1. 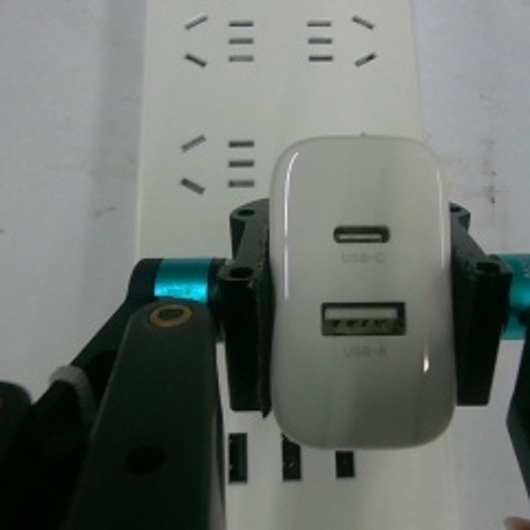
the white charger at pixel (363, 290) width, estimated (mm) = 33
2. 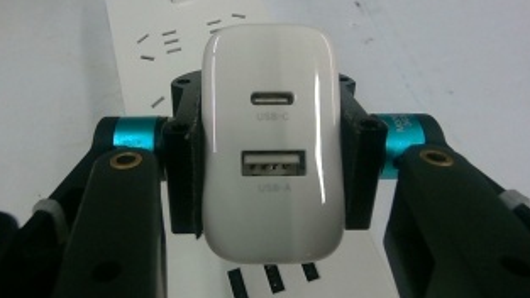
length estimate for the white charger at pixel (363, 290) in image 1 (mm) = 60
